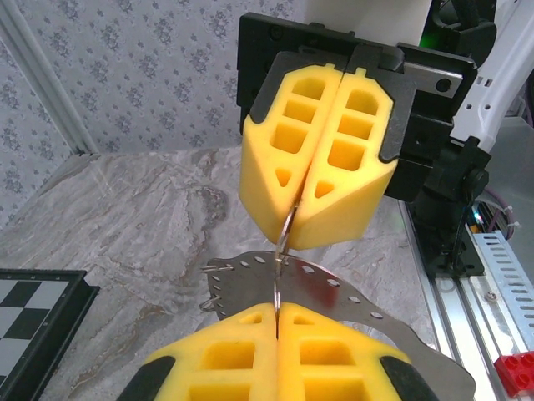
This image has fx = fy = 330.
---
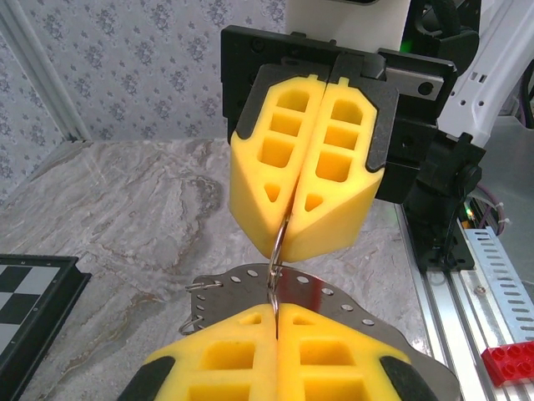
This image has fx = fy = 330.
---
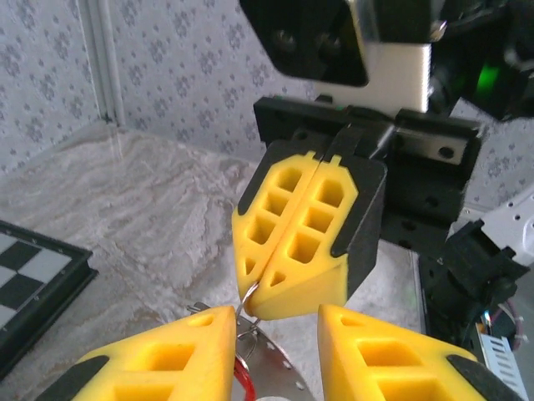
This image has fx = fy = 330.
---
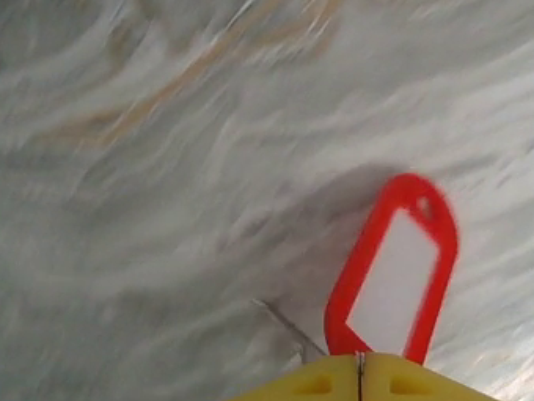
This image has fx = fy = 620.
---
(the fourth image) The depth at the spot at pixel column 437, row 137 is 130 mm.
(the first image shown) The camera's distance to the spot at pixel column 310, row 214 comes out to 92 mm.
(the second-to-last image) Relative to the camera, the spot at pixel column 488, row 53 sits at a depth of 187 mm.
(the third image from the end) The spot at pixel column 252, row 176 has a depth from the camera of 100 mm.
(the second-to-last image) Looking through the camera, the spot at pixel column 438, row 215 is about 147 mm away.
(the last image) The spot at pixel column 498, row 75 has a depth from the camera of 130 mm.
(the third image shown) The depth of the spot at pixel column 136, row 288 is 439 mm.
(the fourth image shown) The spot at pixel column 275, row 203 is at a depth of 132 mm.
